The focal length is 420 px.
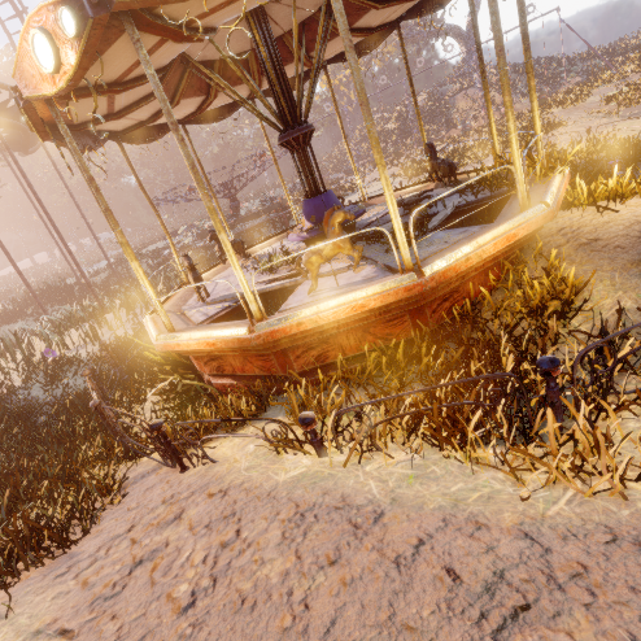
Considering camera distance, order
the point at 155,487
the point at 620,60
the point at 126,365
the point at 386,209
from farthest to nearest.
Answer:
1. the point at 620,60
2. the point at 126,365
3. the point at 386,209
4. the point at 155,487

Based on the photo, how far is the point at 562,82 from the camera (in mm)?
43426

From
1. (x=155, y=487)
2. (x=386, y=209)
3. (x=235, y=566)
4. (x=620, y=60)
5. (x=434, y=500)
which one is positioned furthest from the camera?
(x=620, y=60)

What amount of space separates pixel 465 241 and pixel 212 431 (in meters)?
4.16

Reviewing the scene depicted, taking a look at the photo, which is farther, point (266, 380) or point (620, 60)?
point (620, 60)

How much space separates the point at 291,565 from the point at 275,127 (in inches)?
279

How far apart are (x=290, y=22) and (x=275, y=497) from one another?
8.42 metres

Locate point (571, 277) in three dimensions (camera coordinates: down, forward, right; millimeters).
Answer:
(-451, 4710, 2712)

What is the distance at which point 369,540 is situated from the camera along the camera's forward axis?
2.46 meters

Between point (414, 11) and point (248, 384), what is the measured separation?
27.7ft

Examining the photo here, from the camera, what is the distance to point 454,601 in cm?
194

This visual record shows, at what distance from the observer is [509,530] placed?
7.77 feet

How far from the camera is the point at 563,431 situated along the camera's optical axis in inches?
137

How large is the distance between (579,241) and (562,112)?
23485mm

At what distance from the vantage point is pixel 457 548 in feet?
7.41

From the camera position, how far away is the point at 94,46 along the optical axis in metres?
4.15

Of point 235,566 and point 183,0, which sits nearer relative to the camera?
point 235,566

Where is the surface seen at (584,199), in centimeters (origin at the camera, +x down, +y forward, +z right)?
(-170, 625, 374)

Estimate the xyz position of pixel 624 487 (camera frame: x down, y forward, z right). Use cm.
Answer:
(101, 254, 182)

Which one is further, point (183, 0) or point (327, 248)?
point (327, 248)

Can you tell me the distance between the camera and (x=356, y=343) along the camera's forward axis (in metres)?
5.42

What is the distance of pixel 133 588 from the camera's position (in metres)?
2.77

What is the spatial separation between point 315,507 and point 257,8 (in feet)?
24.8
